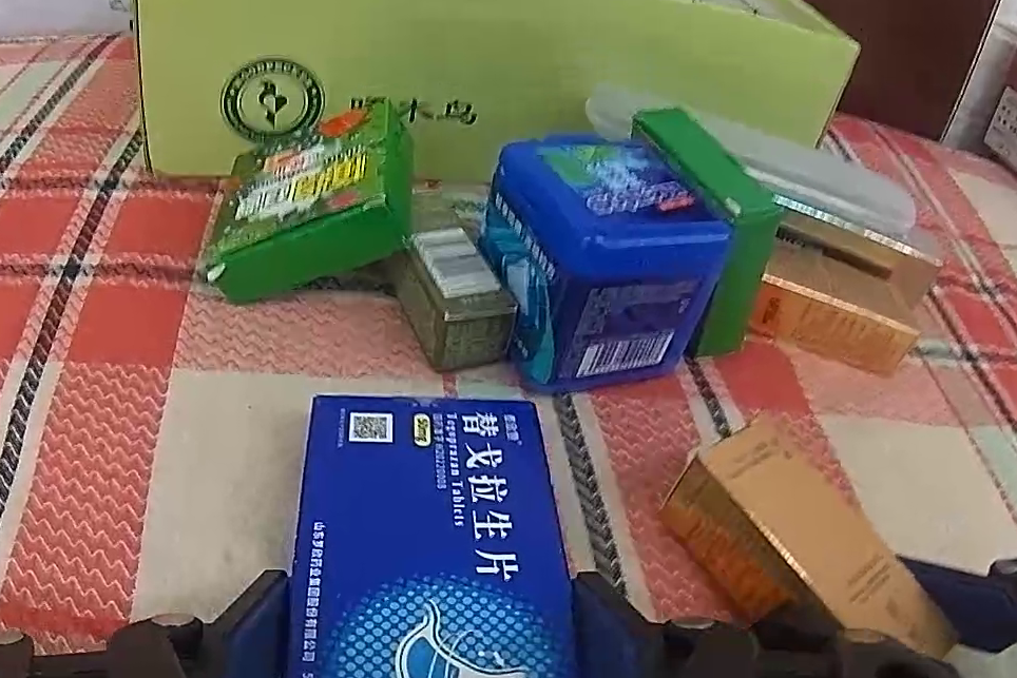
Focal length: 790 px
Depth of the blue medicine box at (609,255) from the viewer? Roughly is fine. 191 millimeters.
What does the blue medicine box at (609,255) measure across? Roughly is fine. I'd estimate 67 millimeters.
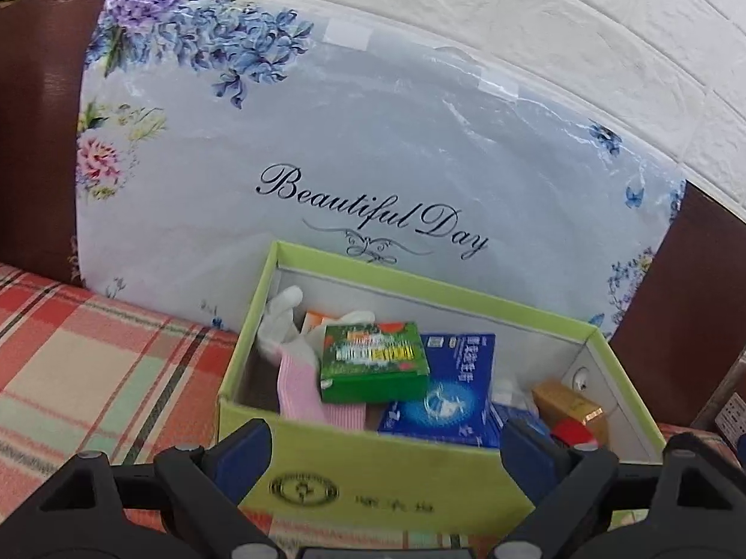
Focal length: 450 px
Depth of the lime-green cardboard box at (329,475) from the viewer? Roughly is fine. 209 millimeters.
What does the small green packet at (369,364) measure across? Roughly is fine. I'd estimate 60 millimeters.
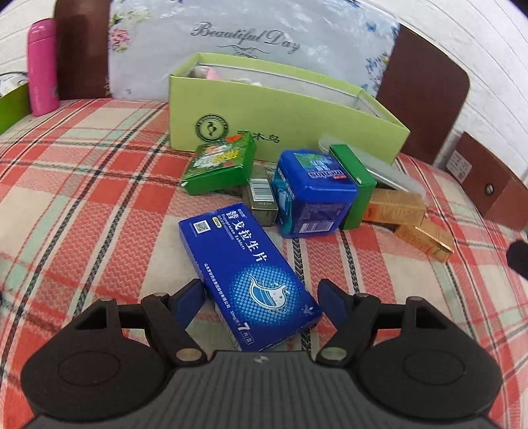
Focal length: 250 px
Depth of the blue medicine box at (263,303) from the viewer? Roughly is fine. 135 millimeters.
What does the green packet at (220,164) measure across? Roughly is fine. I'd estimate 65 millimeters.
